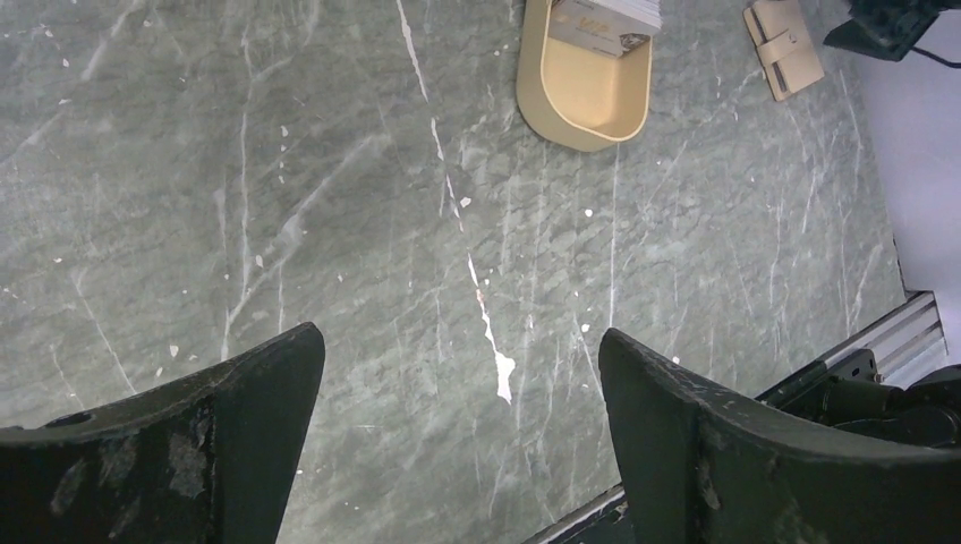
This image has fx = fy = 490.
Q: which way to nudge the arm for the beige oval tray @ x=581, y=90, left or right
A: right
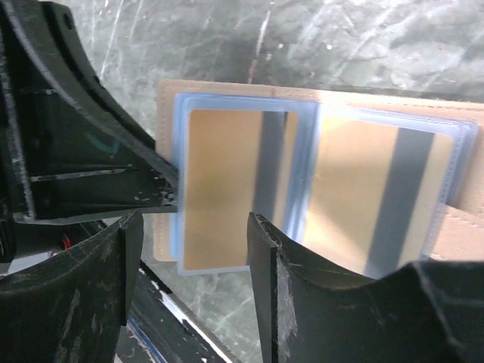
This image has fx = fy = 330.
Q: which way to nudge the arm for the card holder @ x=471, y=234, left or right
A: right
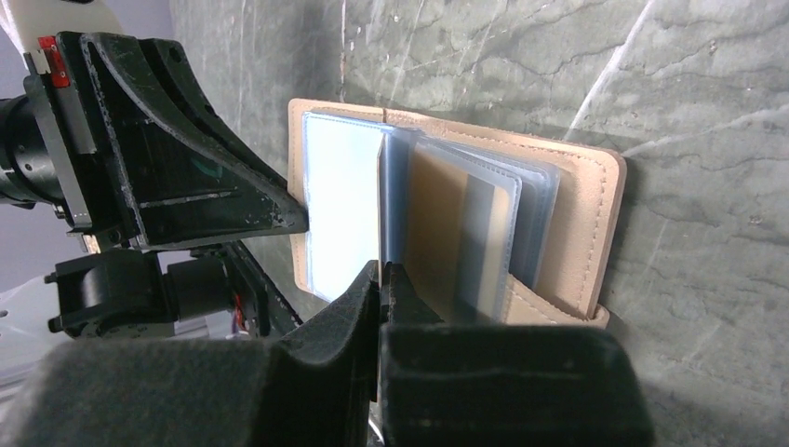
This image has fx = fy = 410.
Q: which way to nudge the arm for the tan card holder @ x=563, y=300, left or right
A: right
